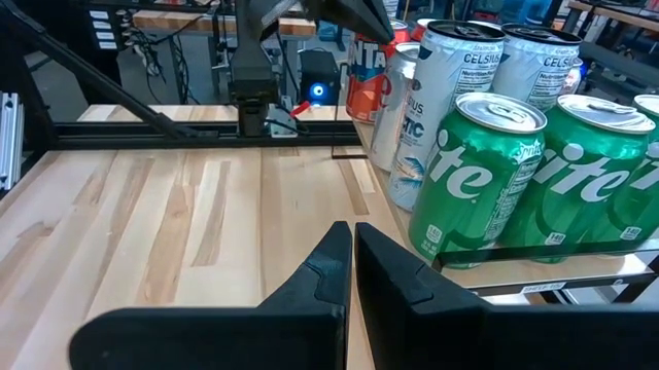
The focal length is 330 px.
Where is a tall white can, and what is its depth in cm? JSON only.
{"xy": [460, 50], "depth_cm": 21.8}
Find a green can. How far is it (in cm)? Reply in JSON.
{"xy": [486, 153], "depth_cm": 19.2}
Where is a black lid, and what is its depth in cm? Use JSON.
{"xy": [539, 34], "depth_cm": 23.4}
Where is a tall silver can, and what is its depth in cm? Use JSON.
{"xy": [402, 63], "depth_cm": 29.2}
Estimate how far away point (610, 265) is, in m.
0.269
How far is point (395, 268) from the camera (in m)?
0.072
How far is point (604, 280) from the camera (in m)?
0.266
